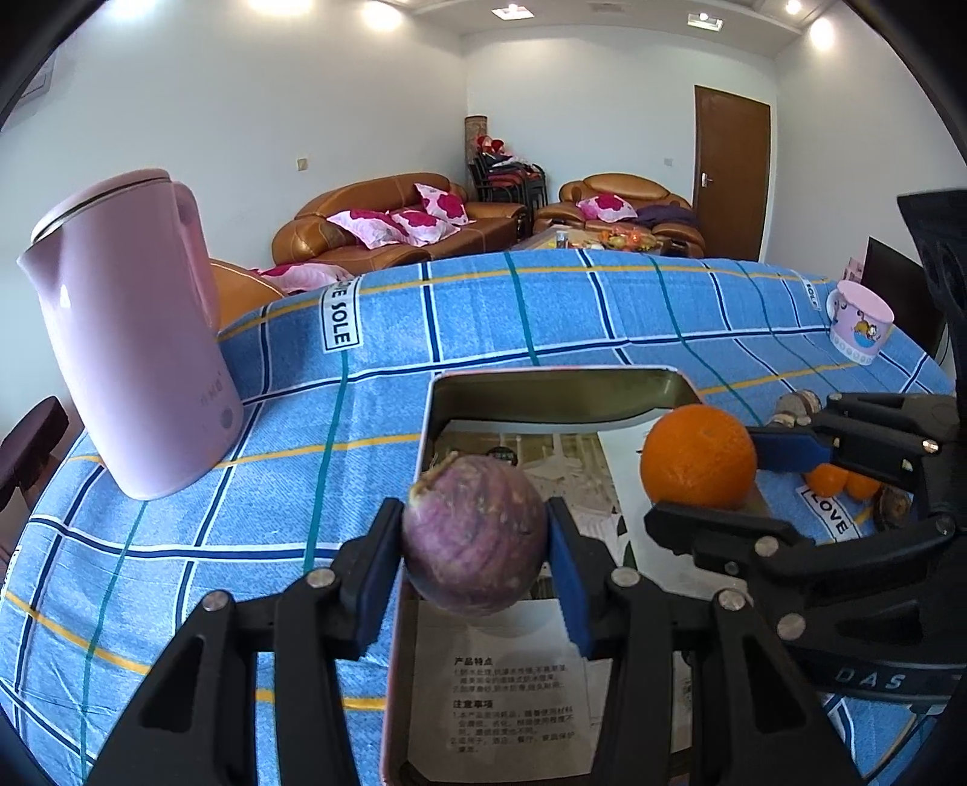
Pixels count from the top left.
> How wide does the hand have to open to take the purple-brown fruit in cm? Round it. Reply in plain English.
Side to side, the width of the purple-brown fruit is about 4 cm.
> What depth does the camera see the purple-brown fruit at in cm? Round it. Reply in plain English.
Looking through the camera, the purple-brown fruit is about 9 cm away.
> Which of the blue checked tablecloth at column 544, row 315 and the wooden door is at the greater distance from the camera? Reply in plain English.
Of the blue checked tablecloth and the wooden door, the more remote from the camera is the wooden door.
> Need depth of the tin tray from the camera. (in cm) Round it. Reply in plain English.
Relative to the camera, the tin tray sits at a depth of 21 cm.
